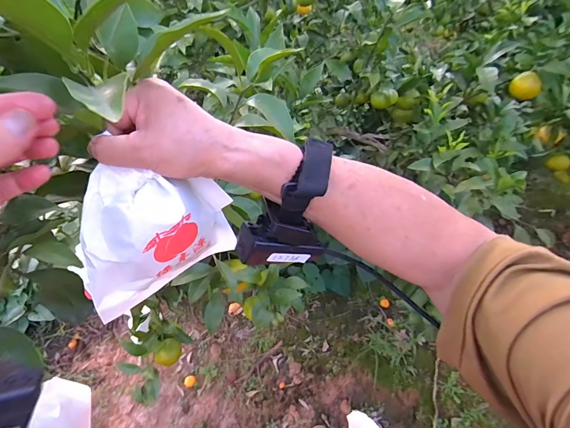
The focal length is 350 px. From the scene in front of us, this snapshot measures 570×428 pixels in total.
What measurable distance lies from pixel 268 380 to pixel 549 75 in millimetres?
1345

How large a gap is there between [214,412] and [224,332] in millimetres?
353

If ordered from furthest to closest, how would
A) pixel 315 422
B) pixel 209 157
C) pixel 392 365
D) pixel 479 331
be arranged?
pixel 392 365 > pixel 315 422 > pixel 479 331 > pixel 209 157

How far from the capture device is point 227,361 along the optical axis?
1.539 metres

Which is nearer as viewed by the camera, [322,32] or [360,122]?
[322,32]

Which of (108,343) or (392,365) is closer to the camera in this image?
(392,365)

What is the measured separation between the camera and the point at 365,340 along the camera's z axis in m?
1.598

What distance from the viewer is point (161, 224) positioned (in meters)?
0.248

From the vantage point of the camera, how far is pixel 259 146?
0.261 m

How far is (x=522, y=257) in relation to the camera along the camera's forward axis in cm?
27.8

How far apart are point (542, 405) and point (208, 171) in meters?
0.265

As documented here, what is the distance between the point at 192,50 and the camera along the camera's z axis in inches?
33.43

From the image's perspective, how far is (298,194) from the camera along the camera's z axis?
0.263m

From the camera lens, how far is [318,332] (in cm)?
164.0

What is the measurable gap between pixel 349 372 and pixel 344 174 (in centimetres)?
135.1

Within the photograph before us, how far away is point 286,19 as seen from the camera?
1.297 metres

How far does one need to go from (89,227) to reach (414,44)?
204.2 cm

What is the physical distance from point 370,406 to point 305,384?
0.252 m

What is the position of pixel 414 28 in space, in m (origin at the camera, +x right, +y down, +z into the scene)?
(0.652, -0.945, 1.869)

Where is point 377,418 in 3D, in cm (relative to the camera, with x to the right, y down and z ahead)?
(34.4, 77.5, 137.6)

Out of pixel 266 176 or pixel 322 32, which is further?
pixel 322 32

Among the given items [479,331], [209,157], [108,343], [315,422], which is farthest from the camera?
[108,343]

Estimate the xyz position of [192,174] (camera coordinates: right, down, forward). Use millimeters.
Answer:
(-67, -28, 250)
